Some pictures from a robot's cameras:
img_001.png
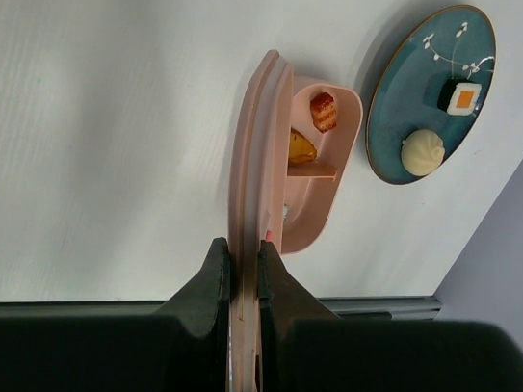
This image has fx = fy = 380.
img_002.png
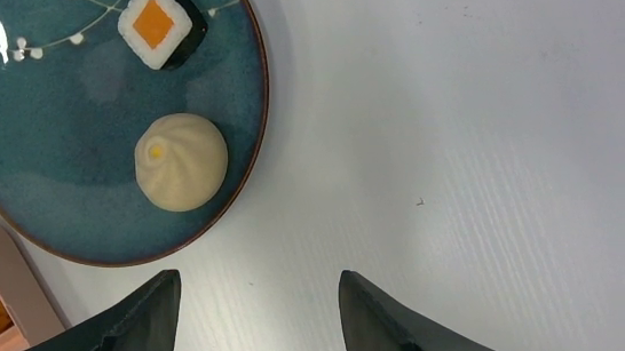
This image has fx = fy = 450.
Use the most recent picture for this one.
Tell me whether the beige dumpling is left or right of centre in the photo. Left
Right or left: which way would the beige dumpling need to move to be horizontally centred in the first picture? Left
